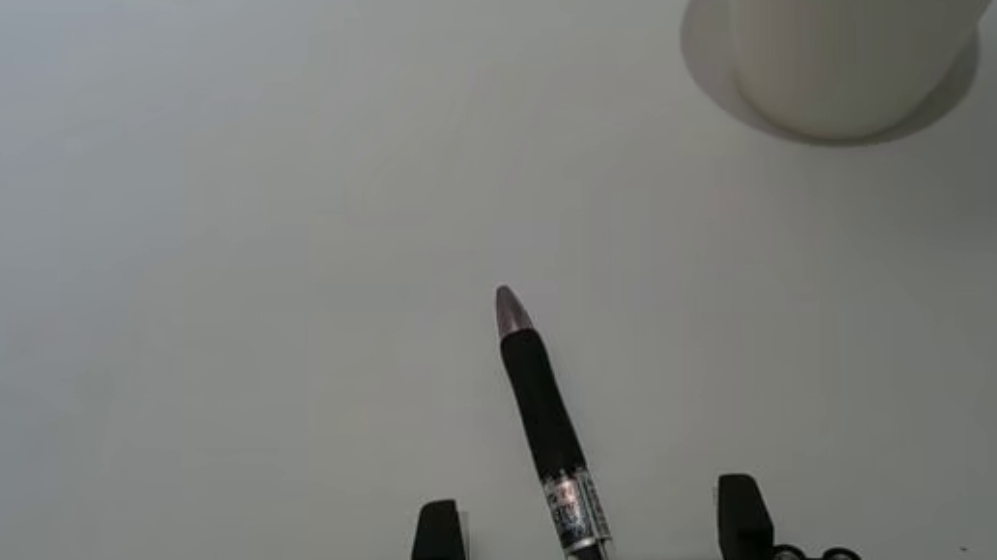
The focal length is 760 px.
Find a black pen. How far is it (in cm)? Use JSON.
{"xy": [557, 452], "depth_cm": 18.0}
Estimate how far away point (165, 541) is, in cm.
18.1
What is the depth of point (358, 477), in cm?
18.6
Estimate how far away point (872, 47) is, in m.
0.18
